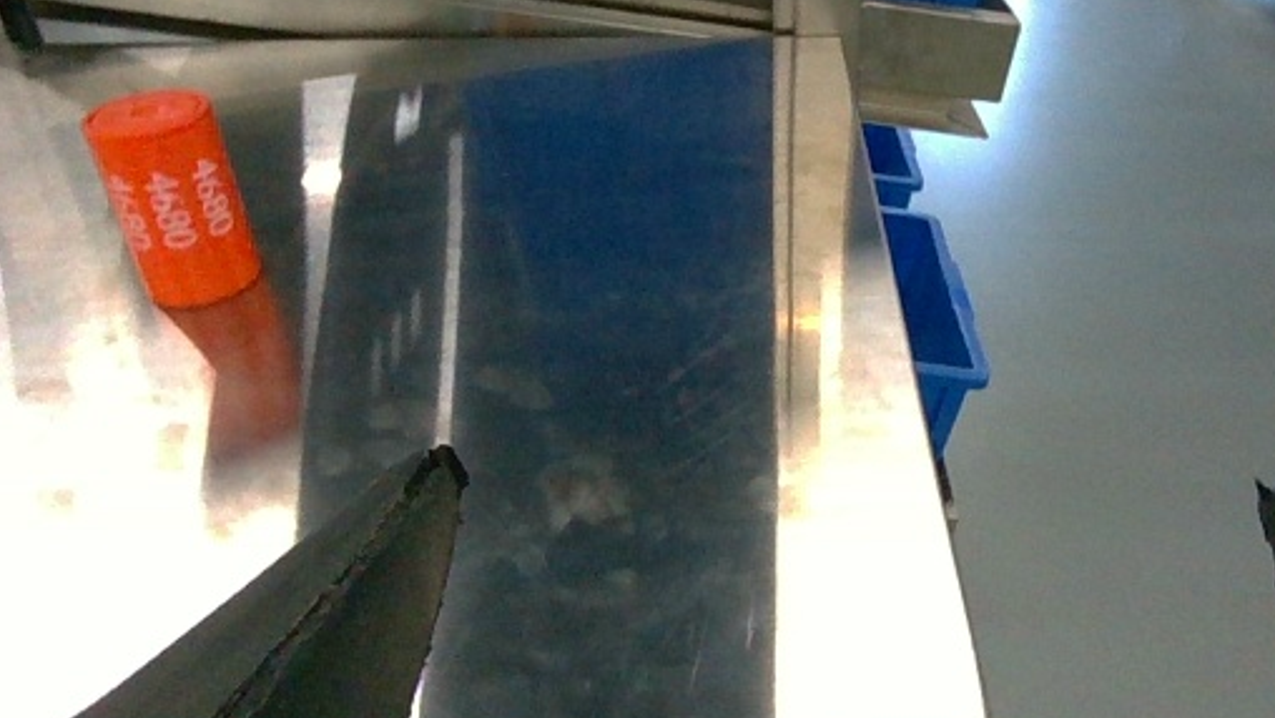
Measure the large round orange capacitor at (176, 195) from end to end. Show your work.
Physical size: about 9.3 cm
Opposite edges: (137, 94), (217, 300)
Size in pixels = sqrt((217 - 137)^2 + (300 - 94)^2) = 221 px
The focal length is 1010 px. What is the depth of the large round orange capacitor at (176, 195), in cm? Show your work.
Depth = focal length * physical size / size in pixels = 1010 * 9.3 / 221 = 42.5 cm
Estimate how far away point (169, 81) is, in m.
0.681
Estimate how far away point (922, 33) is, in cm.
80.4
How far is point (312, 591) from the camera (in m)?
0.079
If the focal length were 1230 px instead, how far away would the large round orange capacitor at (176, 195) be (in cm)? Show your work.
Depth = focal length * physical size / size in pixels = 1230 * 9.3 / 221 = 51.8 cm
